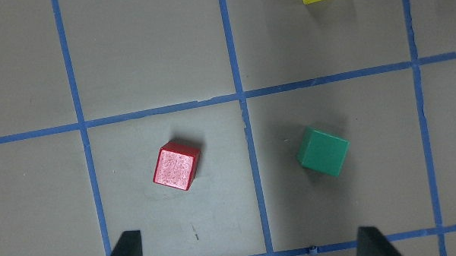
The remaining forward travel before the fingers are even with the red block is 30.1 cm.
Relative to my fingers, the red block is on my left.
